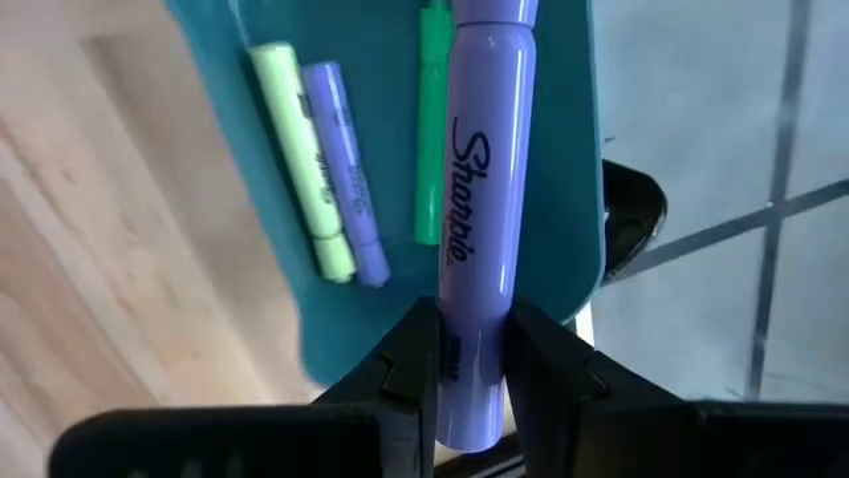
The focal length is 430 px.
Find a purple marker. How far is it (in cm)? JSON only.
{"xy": [494, 52], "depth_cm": 7.4}
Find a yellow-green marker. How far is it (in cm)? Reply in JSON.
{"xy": [272, 57], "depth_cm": 18.6}
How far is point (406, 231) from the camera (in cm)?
25.0
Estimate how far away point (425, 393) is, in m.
0.066
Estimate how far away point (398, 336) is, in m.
0.081
